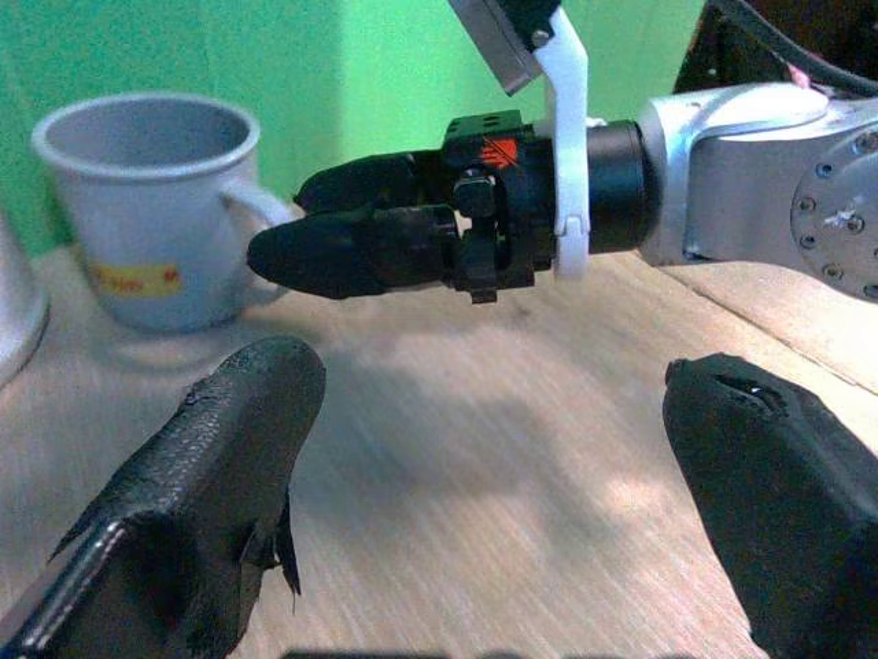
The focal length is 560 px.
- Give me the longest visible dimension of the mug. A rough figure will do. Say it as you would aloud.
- one hundred six millimetres
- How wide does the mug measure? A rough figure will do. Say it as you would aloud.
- seventy-six millimetres
